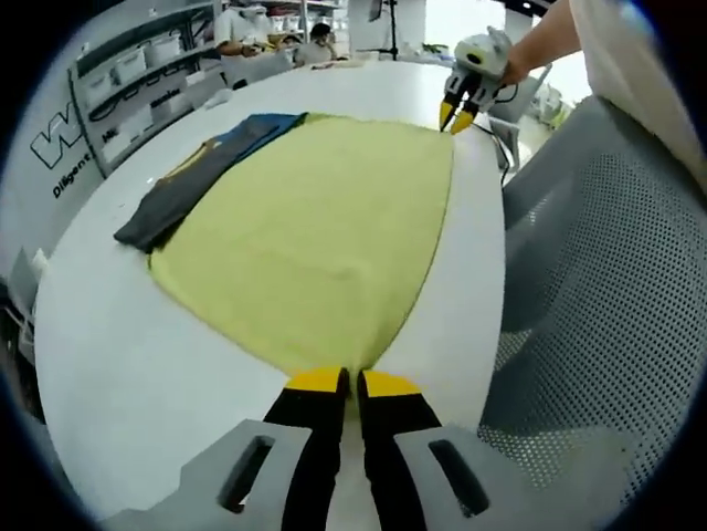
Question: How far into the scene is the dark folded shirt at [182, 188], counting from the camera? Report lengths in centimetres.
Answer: 24.7 cm.

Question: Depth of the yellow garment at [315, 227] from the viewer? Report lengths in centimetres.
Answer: 19.2 cm.

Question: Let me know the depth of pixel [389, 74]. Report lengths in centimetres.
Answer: 71.6 cm.

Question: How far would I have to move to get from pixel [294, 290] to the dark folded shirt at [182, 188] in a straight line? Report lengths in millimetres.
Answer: 251 mm.

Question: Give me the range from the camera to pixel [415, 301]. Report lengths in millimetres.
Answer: 153 mm.

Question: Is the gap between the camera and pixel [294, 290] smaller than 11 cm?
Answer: Nope.

